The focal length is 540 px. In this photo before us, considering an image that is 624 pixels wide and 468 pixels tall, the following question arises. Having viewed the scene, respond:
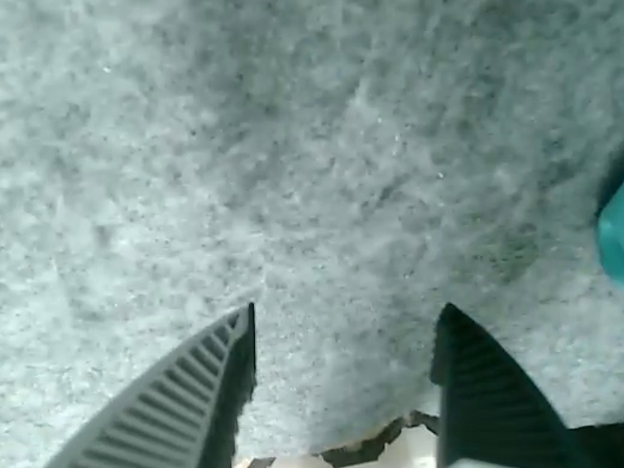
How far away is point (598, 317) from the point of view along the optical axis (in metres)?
0.205

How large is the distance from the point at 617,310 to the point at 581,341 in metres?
0.020

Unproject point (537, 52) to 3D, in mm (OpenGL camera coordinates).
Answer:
(53, 43, -128)

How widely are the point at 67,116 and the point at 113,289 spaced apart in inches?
2.28

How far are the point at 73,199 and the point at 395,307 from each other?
4.20 inches

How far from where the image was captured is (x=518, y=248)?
17.3cm

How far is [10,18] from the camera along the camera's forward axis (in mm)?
108

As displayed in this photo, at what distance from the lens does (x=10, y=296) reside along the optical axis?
6.26 inches

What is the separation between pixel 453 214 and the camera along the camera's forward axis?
0.524 ft

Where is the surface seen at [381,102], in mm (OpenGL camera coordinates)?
(17, 32, -132)

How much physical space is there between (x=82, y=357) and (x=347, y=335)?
0.091m

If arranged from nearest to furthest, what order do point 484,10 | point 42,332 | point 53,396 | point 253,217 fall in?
point 484,10 → point 253,217 → point 42,332 → point 53,396

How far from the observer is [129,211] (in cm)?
14.4

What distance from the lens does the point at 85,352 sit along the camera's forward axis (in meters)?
0.180

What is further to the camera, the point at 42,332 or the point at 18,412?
the point at 18,412

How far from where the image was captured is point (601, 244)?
0.565ft

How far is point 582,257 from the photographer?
0.593 ft

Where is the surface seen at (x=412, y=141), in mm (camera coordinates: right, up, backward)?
(26, 24, -141)

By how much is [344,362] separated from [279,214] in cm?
7.7

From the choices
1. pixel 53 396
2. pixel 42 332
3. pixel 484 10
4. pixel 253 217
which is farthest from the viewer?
pixel 53 396

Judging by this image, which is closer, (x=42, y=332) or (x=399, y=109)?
(x=399, y=109)

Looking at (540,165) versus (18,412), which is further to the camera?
(18,412)

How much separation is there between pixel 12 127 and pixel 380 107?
8.6 cm
